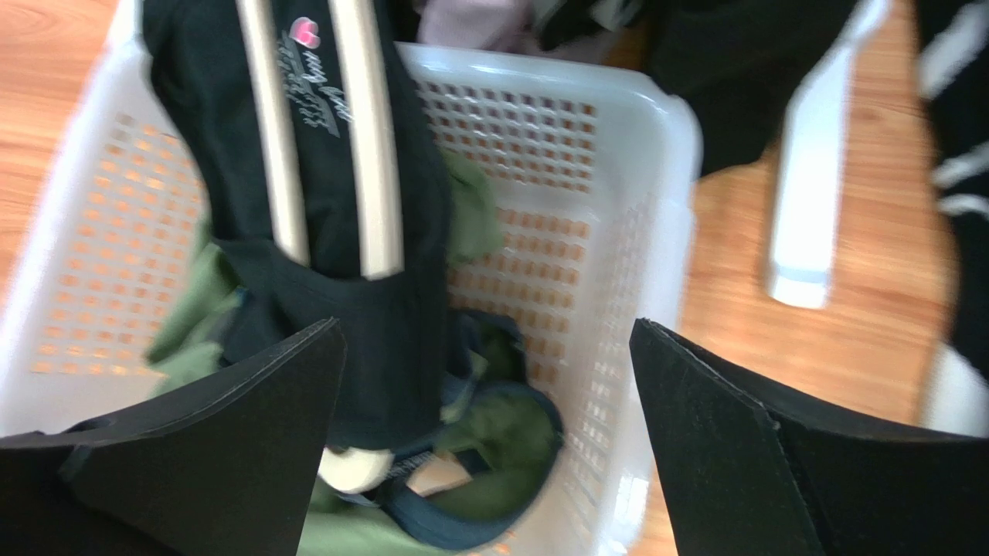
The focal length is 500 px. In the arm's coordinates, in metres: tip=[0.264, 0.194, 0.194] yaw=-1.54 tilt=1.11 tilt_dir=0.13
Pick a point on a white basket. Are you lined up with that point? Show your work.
White basket: at (582, 141)
Spot straight below the gripper: (549, 362)
Offset right in the image: about 0.030 m
Offset up in the image: about 0.114 m
Image right, in the arm's axes = (cos(yaw), sin(yaw)) = (cos(-1.54), sin(-1.54)) = (0.031, -1.000)
Image up, in the arm's axes = (-sin(yaw), cos(yaw)) = (1.000, 0.031)
Move = offset right * image right + offset up * image up = 0.030 * (0.031, -1.000) + 0.114 * (1.000, 0.031) = (0.115, -0.026) m
Goal = tip + move = (0.264, 0.194) + (0.115, -0.026) = (0.379, 0.168) m
Distance to move = sqrt(0.115^2 + (-0.026)^2) = 0.118 m
Lined up (within 0.02 m)? 0.118 >= 0.02, so no
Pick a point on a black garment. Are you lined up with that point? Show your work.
Black garment: at (389, 310)
Spot straight below the gripper: (549, 362)
Offset right in the image: about -0.047 m
Offset up in the image: about 0.014 m
Image right, in the arm's axes = (cos(yaw), sin(yaw)) = (cos(-1.54), sin(-1.54)) = (0.031, -1.000)
Image up, in the arm's axes = (-sin(yaw), cos(yaw)) = (1.000, 0.031)
Move = offset right * image right + offset up * image up = -0.047 * (0.031, -1.000) + 0.014 * (1.000, 0.031) = (0.013, 0.047) m
Goal = tip + move = (0.264, 0.194) + (0.013, 0.047) = (0.277, 0.241) m
Distance to move = sqrt(0.013^2 + 0.047^2) = 0.049 m
Lined up (within 0.02 m)? 0.049 >= 0.02, so no
